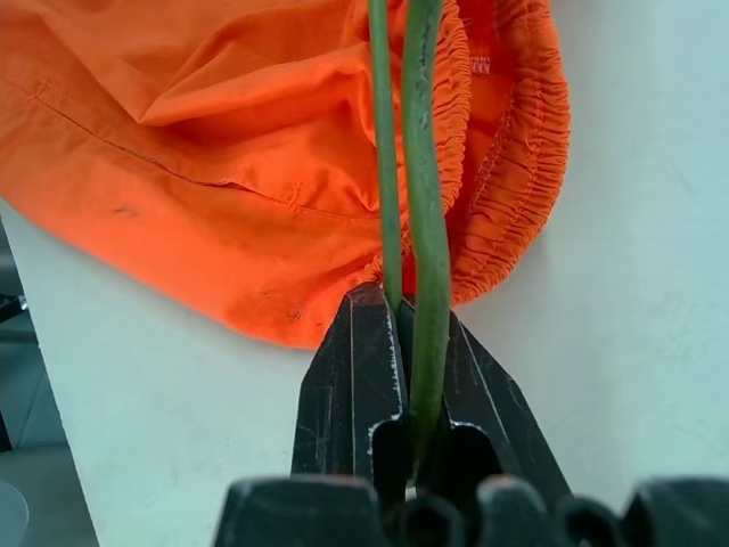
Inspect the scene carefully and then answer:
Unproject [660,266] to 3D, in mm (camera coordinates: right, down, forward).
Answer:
(108, -2, 159)

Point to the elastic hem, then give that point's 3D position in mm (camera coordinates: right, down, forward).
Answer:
(517, 147), at (41, -32, 114)

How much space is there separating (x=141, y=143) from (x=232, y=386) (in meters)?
0.095

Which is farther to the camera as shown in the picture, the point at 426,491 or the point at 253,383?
the point at 253,383

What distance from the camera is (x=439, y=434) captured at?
0.204ft

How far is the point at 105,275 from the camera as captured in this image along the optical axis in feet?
0.556

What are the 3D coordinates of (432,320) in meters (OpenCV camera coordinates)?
(0.011, 0.007, 0.066)

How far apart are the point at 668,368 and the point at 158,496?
0.177m

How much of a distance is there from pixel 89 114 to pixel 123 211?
45 mm

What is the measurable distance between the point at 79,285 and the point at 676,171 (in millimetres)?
231

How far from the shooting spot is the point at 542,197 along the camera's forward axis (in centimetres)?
11.1

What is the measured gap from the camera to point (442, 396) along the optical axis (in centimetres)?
6.3

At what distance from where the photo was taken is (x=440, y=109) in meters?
0.095

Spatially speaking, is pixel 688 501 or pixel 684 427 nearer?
pixel 688 501

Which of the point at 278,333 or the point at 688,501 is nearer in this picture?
the point at 688,501

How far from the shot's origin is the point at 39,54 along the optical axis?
173 millimetres

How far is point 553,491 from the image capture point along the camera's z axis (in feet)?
0.182

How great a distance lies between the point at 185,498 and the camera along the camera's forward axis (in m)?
0.148
